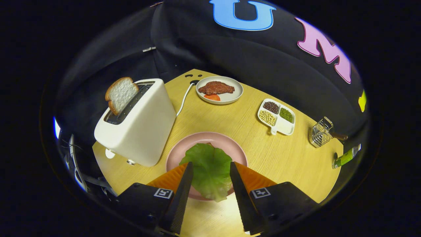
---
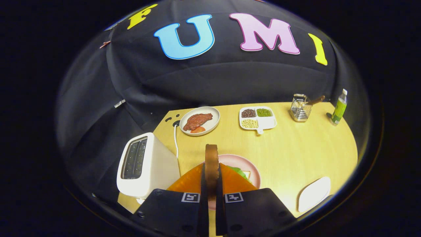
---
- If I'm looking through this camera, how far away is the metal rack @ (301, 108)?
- 34.9 centimeters
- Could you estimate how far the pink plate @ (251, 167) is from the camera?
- 27.2 centimeters
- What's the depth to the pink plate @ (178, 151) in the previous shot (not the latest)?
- 24.8 centimeters
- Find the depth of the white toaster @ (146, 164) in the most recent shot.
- 18.0 centimeters
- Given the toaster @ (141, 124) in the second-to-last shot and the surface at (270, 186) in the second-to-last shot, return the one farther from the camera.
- the toaster @ (141, 124) in the second-to-last shot
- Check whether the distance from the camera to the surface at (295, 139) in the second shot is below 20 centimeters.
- no
